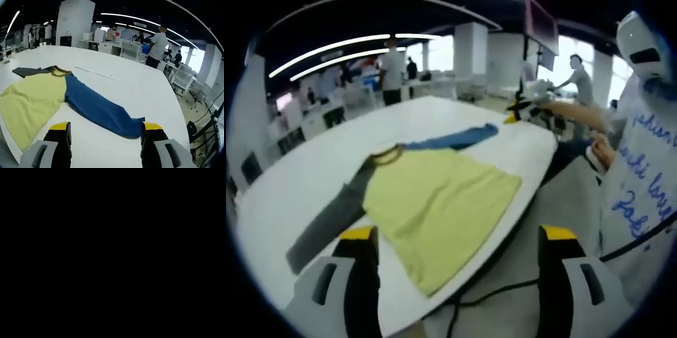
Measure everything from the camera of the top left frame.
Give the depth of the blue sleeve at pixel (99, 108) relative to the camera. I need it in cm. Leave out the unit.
28.0
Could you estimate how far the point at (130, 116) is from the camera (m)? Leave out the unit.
0.264
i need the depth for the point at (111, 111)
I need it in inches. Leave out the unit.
11.1
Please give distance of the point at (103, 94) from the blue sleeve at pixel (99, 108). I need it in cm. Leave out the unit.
8.2
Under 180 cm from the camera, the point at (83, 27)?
No
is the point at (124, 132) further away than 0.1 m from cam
Yes
